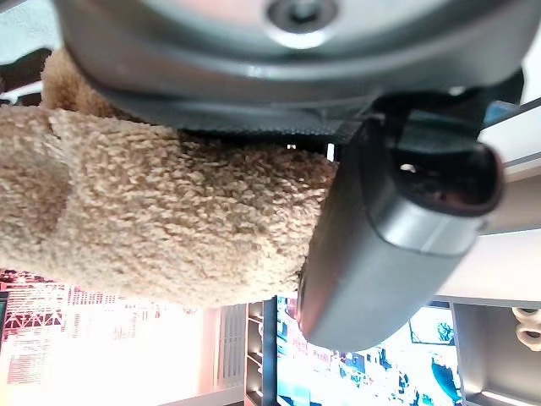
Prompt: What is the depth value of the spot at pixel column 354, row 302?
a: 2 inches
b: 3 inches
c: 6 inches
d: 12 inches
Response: b

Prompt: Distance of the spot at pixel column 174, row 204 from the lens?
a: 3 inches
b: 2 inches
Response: a

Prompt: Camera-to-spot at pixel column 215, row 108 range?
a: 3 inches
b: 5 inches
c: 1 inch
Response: a

